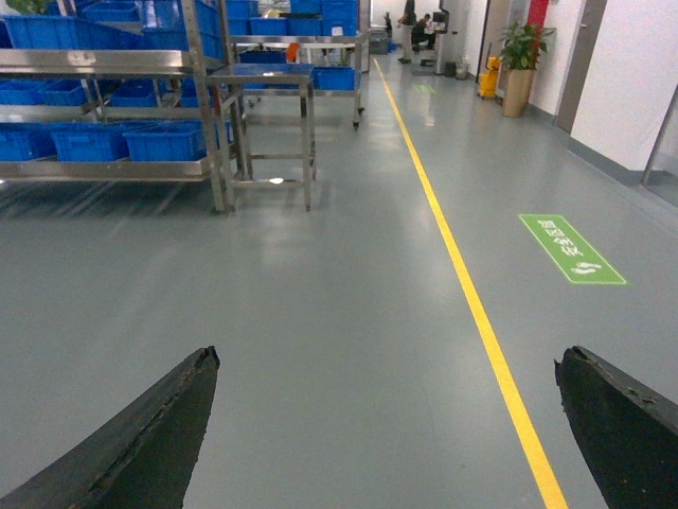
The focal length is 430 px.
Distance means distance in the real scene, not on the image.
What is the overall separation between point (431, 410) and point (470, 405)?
12.9cm

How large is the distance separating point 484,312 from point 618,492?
175.1 cm

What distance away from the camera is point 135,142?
7.373ft

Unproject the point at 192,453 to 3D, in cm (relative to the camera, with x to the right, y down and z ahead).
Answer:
(-3.2, 3.9, 8.8)

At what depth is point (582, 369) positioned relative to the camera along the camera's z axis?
0.092 meters

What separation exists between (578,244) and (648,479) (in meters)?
2.510

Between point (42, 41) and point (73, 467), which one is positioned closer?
point (73, 467)

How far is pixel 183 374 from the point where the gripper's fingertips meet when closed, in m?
0.045

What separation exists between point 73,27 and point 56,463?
8.438ft

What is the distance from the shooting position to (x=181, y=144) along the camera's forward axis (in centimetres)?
225.1

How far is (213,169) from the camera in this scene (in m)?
2.420

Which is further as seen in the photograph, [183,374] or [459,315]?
[459,315]

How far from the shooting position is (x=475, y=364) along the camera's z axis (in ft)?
4.885

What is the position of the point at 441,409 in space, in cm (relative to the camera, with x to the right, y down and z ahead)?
(29.6, 45.2, 131.8)

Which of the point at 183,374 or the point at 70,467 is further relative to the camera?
the point at 183,374

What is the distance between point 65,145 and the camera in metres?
2.281

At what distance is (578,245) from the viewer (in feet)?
7.424

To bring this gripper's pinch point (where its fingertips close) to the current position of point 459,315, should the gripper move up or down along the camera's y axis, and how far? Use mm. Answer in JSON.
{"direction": "down", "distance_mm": 184}

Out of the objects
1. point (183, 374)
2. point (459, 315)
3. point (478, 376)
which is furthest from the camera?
point (459, 315)

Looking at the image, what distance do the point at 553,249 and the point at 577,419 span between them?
2359 millimetres

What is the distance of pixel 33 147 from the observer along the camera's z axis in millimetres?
2347

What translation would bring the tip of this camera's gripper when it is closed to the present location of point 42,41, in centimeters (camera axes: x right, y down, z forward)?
(-146.0, -109.1, 192.6)

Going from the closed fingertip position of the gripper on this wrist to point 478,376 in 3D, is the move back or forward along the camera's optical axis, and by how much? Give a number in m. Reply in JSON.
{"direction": "forward", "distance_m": 1.338}

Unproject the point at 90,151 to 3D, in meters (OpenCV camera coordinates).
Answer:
(-1.389, -0.618, 2.297)

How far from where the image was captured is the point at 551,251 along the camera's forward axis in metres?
2.199

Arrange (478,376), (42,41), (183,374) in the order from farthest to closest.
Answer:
(42,41)
(478,376)
(183,374)
